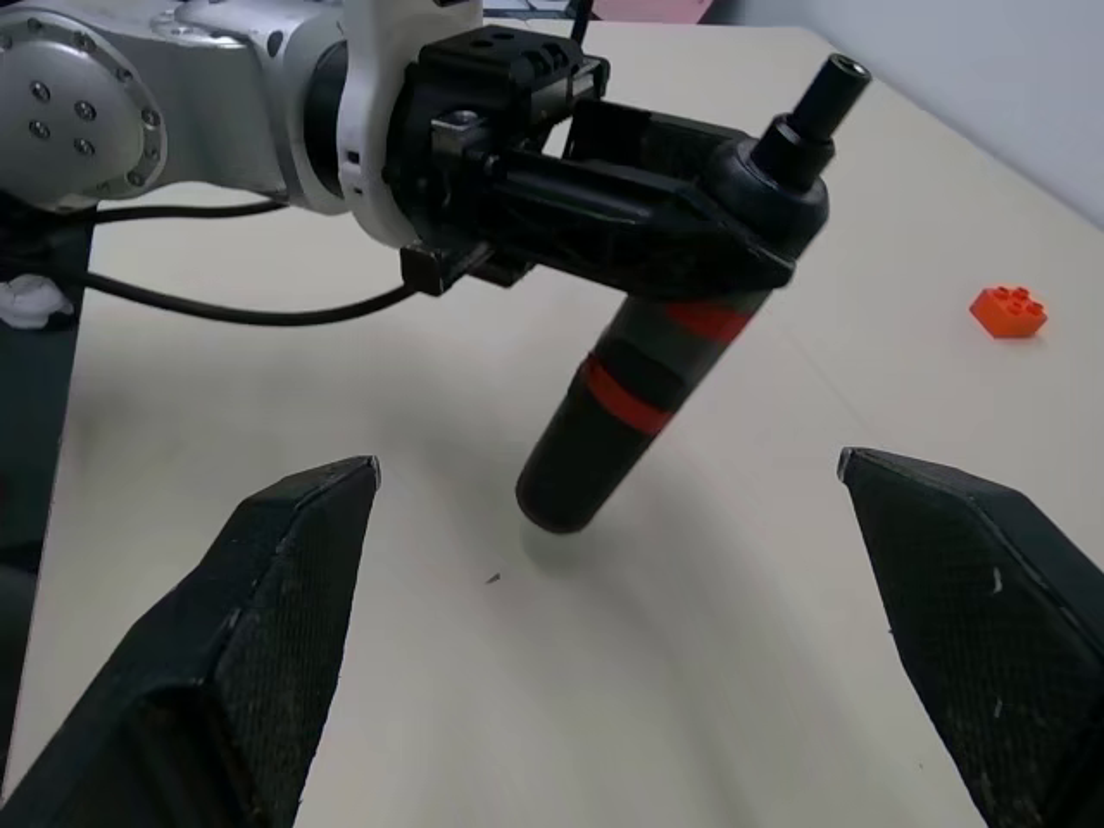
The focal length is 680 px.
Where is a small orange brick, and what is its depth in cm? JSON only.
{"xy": [1006, 311], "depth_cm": 45.6}
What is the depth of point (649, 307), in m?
0.175
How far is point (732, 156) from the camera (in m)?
0.149
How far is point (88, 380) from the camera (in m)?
0.308
